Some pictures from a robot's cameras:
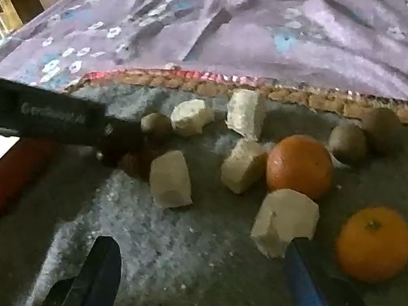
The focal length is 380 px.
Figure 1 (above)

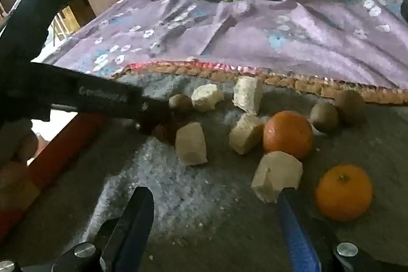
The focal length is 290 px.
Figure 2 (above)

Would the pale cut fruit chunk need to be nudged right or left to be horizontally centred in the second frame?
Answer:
left
